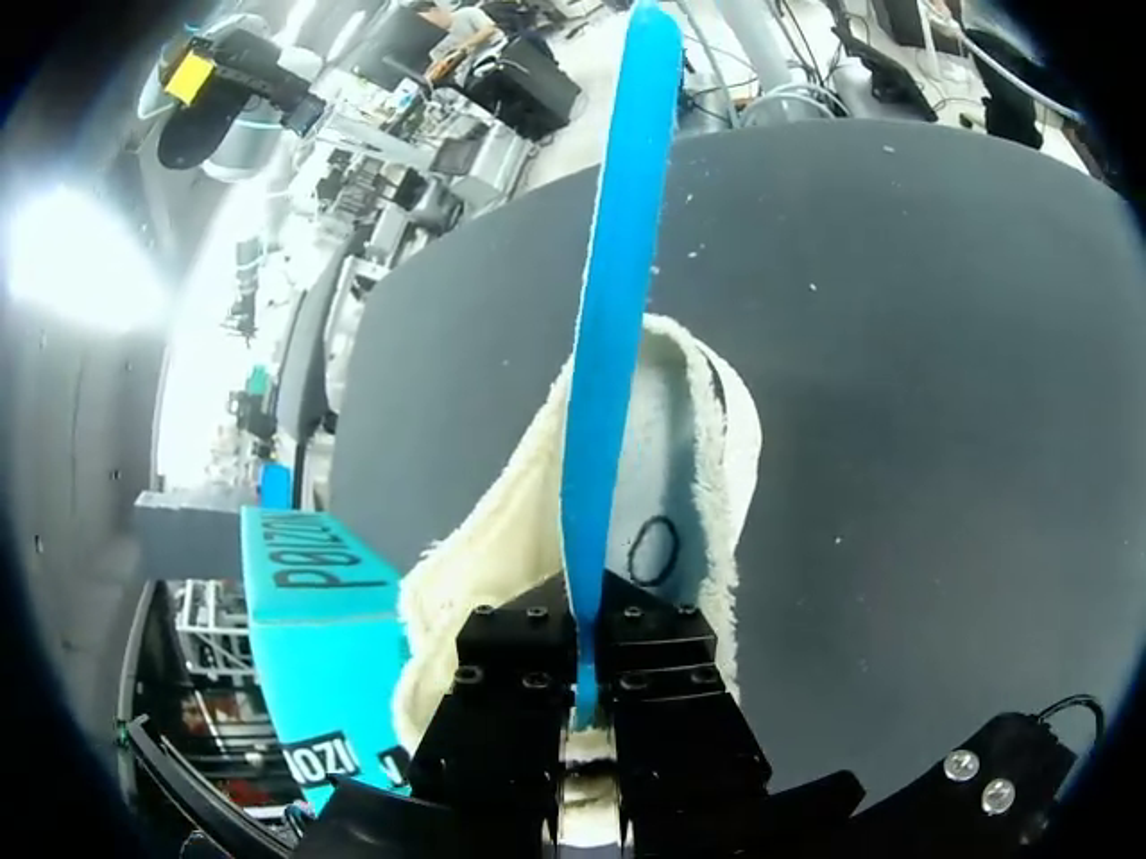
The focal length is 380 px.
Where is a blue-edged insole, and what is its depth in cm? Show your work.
Pixel: (613, 342)
Opposite edges: (572, 359), (636, 368)
Span in the image = sqrt((636 - 572)^2 + (368 - 359)^2) = 65 px
True span: about 1.1 cm
Depth = focal length * true span / span in the image = 380 * 1.1 / 65 = 6.4 cm
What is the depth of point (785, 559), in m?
0.129
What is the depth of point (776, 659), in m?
0.122
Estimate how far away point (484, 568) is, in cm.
11.3
